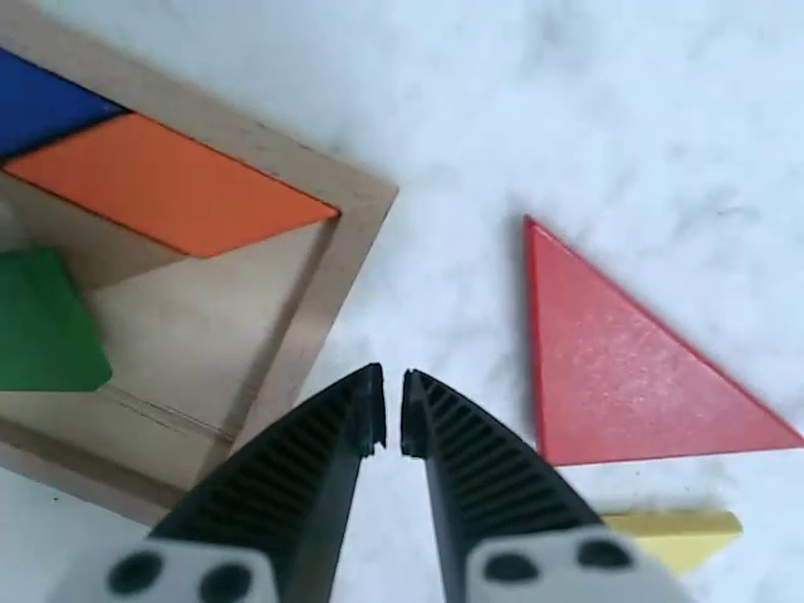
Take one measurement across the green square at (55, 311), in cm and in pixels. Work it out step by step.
Actual size ≈ 3.5 cm
Endpoints: (55, 253), (55, 391)
Size in pixels = 391 − 253 = 138 px
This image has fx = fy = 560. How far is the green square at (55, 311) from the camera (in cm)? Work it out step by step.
Depth = focal length × actual size / size in pixels = 560 × 3.5 / 138 = 14.2 cm
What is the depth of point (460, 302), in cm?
14.2
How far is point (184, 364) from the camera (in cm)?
14.9
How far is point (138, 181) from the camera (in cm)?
12.2
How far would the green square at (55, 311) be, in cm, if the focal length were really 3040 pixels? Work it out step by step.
Depth = focal length × actual size / size in pixels = 3040 × 3.5 / 138 = 77.1 cm
